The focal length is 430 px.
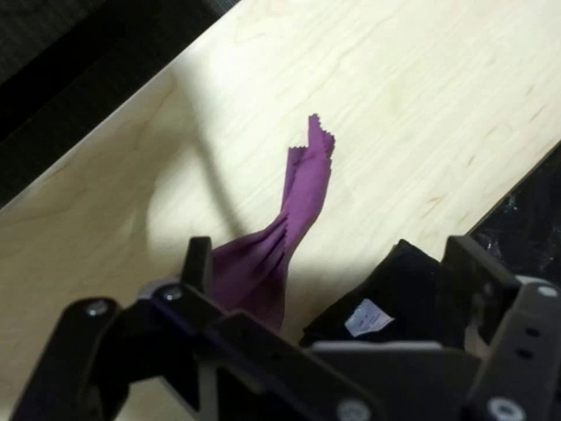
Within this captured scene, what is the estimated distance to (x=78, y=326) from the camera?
9.7 cm

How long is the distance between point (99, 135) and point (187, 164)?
0.062 metres

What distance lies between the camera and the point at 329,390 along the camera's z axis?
0.074 metres

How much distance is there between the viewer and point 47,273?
282 millimetres

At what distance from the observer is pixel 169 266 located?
0.299 metres

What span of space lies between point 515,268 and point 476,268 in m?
0.206

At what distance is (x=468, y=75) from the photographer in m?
0.338

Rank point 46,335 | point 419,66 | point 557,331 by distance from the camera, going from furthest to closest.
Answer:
point 419,66 → point 46,335 → point 557,331

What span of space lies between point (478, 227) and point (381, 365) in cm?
27.0

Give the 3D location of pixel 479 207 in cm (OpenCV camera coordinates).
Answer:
(15.3, -0.2, 34.5)

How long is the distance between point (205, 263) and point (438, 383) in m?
0.073

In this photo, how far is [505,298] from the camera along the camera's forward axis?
131 mm

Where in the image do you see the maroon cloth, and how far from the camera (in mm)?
(307, 187), 309 mm

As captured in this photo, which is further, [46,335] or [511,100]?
[511,100]

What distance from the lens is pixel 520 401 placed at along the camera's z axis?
7.5 cm

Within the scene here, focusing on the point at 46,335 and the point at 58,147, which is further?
the point at 58,147

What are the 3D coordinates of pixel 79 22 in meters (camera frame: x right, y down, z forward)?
(-0.483, -0.453, 1.001)

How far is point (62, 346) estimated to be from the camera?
9.0 centimetres
